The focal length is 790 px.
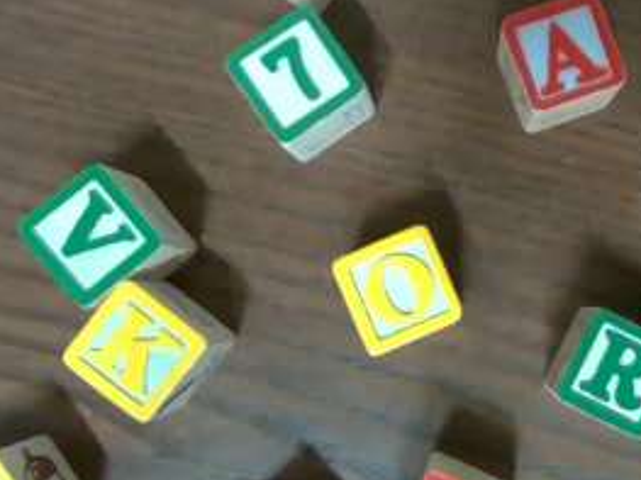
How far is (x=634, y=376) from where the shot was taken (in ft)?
0.70

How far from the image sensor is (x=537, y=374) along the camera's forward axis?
24.8 centimetres

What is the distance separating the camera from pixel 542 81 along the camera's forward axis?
0.736 ft

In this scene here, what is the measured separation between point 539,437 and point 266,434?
0.289ft

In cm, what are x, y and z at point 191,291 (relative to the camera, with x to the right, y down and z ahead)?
(-3.9, 1.7, 26.8)

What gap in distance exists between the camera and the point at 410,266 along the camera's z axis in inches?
8.92

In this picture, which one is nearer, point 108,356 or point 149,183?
point 108,356

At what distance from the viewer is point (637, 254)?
24.5cm

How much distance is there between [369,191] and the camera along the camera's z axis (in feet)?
0.85

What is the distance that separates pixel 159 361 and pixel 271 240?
0.05 m

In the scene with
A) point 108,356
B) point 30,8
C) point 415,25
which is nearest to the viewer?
point 108,356

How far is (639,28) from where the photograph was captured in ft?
0.82

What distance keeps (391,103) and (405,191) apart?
2.8 cm

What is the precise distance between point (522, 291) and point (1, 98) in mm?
175

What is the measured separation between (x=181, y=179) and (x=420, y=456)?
0.383ft

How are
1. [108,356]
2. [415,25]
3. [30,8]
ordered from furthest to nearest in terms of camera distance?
[30,8], [415,25], [108,356]

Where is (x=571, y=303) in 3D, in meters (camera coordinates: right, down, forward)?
(0.081, 0.020, 0.247)

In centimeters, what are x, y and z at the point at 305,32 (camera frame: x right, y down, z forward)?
(-0.3, -5.8, 23.6)

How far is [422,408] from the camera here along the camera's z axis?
25.3 centimetres

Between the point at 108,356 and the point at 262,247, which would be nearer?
the point at 108,356

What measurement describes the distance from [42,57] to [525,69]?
153 millimetres

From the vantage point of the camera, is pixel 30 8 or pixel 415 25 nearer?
pixel 415 25

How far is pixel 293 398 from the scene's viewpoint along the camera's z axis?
10.24 inches
